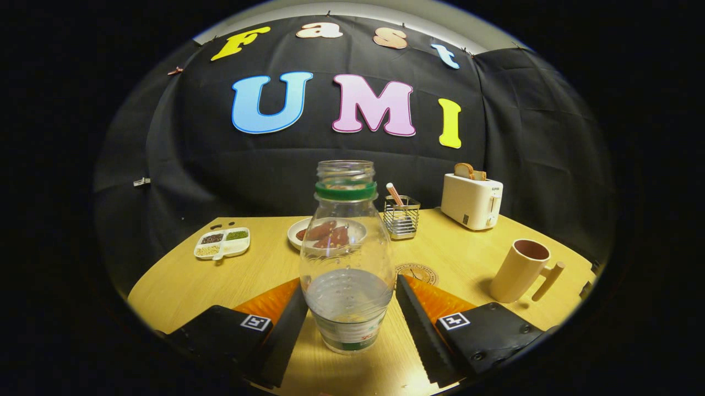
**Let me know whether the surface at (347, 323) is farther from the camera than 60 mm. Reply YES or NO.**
YES.

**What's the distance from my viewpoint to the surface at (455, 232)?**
Approx. 466 mm.

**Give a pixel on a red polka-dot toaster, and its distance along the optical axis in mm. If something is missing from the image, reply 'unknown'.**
unknown

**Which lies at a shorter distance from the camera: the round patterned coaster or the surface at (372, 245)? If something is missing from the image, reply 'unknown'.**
The surface at (372, 245).

